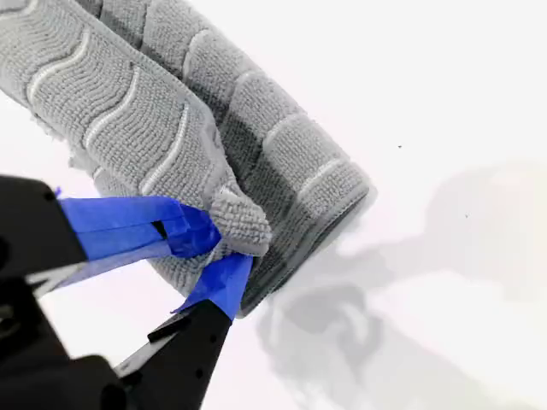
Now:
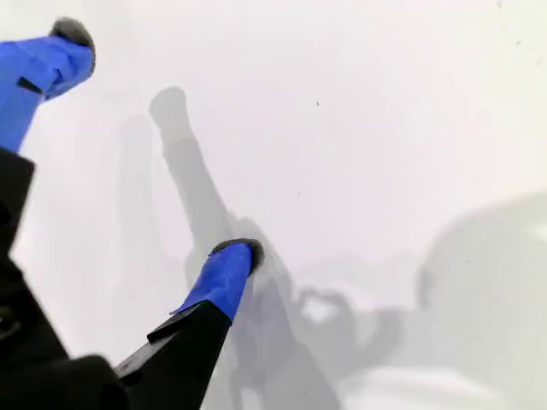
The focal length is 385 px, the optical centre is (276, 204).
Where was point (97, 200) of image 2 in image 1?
[263, 325]
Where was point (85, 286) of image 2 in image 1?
[268, 394]
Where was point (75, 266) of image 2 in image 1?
[253, 383]
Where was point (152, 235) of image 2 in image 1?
[328, 335]
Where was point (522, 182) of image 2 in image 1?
out of view
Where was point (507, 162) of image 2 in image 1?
out of view
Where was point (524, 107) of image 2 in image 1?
out of view
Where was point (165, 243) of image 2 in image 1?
[343, 337]
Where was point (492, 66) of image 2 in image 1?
out of view
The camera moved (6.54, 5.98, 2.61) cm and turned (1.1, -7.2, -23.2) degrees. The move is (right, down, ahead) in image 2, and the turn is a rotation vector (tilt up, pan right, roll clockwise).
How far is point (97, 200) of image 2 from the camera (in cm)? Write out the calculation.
Same point in image 1: (263, 325)
Lens distortion: small
Without the rotation = (263, 325) rotated by (-1.1, 7.2, 23.2) degrees = (262, 327)
Parallax in x = 262 − 97 = 165 px
Pixels from centre = 262 − 276 = -14 px
Depth = (focal length × move right − pixels from centre × move ahead) / parallax = (385 × 6.54 − (-14) × 2.61) / 165 = (2517.9 − (-36.54)) / 165 = 2554.44 / 165 = 15.5 cm
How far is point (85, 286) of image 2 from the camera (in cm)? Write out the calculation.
Same point in image 1: (268, 394)
Lens distortion: small
Without the rotation = (268, 394) rotated by (-1.1, 7.2, 23.2) degrees = (239, 393)
Parallax in x = 239 − 85 = 154 px
Pixels from centre = 239 − 276 = -37 px
Depth = (focal length × move right − pixels from centre × move ahead) / parallax = (385 × 6.54 − (-37) × 2.61) / 154 = (2517.9 − (-96.57)) / 154 = 2614.47 / 154 = 17.0 cm
